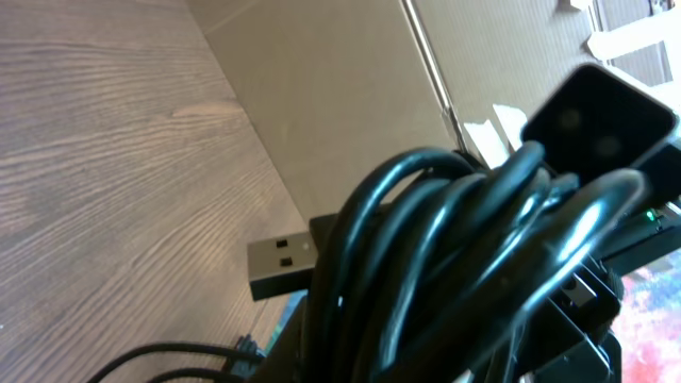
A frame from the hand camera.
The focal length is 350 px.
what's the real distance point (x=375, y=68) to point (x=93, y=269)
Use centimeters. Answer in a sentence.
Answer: The 3D distance between point (x=375, y=68) and point (x=93, y=269) comes to 62.2 cm.
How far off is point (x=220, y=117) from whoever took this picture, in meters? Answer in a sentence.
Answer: Measured from the camera, point (x=220, y=117) is 0.737 m away.
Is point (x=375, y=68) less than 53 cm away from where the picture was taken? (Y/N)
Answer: N
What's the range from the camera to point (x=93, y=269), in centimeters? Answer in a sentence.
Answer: In this image, the depth of point (x=93, y=269) is roughly 38.7 cm.
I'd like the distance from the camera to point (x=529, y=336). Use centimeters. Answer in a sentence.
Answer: Relative to the camera, point (x=529, y=336) sits at a depth of 15.7 cm.
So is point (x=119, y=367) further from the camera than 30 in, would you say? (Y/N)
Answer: N
